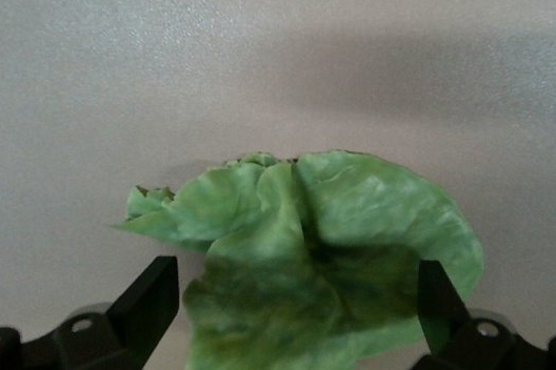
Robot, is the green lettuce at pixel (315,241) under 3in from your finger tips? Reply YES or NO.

YES.

